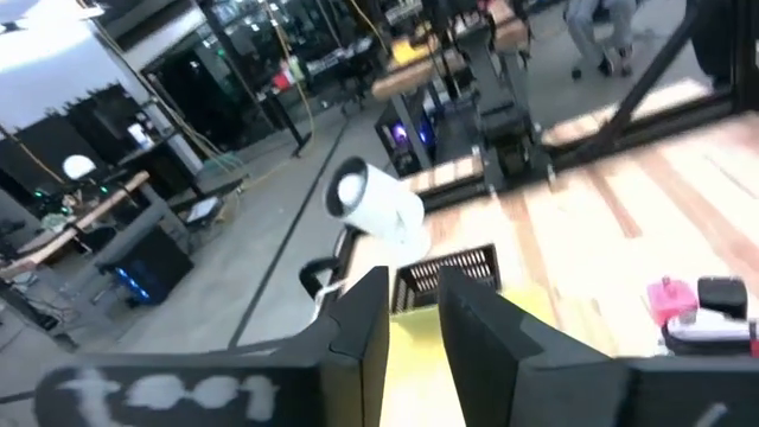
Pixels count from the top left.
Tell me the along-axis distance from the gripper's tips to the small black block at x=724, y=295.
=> Approximately 192 mm.
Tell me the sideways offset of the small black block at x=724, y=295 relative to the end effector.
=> 287 mm to the right to line up with the small black block at x=724, y=295.
